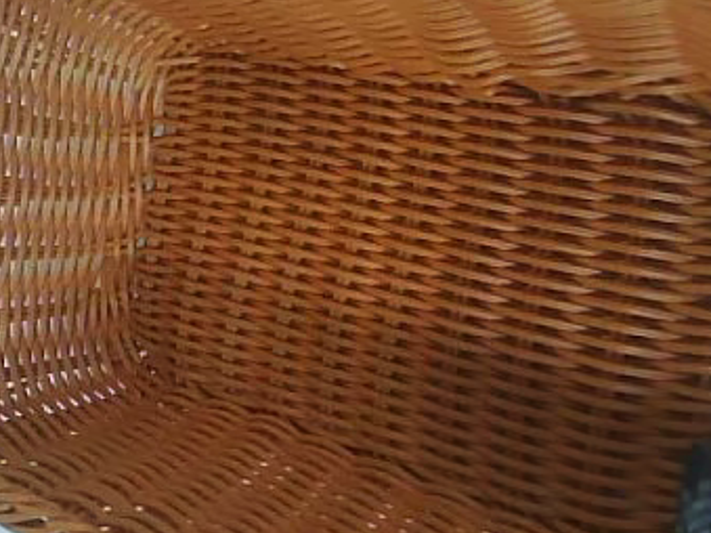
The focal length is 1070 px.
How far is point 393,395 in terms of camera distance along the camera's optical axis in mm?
335

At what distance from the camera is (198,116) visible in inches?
15.11

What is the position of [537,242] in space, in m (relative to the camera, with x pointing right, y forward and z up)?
(0.052, 0.310, 0.007)

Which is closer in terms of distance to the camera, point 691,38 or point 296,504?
point 691,38

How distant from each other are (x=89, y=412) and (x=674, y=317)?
0.664 feet

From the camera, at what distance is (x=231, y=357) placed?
371 mm

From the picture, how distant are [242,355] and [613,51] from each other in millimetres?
163

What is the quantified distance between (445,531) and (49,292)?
166 millimetres

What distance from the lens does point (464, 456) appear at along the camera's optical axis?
320 mm

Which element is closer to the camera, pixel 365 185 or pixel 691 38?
pixel 691 38

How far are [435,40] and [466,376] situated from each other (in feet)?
0.323

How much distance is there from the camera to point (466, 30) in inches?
11.32

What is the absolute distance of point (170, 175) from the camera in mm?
390

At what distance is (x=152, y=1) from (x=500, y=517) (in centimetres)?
19.7

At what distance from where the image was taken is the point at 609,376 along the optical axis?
0.298 meters

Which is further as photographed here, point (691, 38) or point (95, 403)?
point (95, 403)

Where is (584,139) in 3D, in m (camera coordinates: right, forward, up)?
(0.064, 0.303, 0.035)

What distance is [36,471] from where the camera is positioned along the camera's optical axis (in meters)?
0.338

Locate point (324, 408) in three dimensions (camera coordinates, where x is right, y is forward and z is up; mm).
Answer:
(-10, 349, -46)

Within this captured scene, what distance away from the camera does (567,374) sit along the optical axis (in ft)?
0.996

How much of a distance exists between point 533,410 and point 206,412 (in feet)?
0.390
